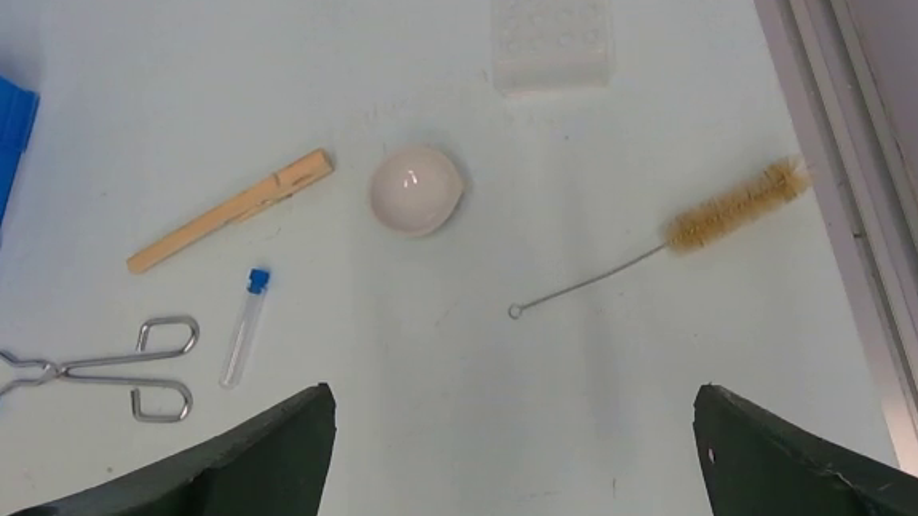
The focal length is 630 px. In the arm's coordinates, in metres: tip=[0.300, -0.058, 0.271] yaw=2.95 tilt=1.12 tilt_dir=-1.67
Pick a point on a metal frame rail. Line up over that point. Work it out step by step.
Metal frame rail: at (870, 210)
Going straight down, the gripper lands at: (590, 441)
Offset right in the image ≈ 0.182 m
Offset up in the image ≈ 0.143 m
Image right, in the arm's axes = (cos(yaw), sin(yaw)) = (cos(2.95), sin(2.95)) = (-0.982, 0.190)
Image up, in the arm's axes = (-sin(yaw), cos(yaw)) = (-0.190, -0.982)
Move = offset right × image right + offset up × image up = 0.182 × (-0.982, 0.190) + 0.143 × (-0.190, -0.982) = (-0.206, -0.106) m
Target = tip + move = (0.300, -0.058) + (-0.206, -0.106) = (0.094, -0.164) m
Distance to move = √((-0.206)² + (-0.106)²) = 0.232 m
Lined up before the move (within 0.02 m)? 0.232 ≥ 0.02, so no
